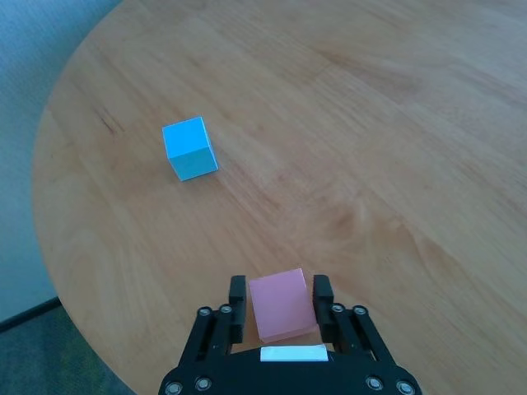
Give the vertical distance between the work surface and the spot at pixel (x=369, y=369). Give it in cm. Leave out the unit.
8.7
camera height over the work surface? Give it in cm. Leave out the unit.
20.3
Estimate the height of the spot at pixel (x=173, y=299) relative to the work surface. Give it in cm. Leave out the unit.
0.0
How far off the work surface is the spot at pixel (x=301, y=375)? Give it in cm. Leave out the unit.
9.1
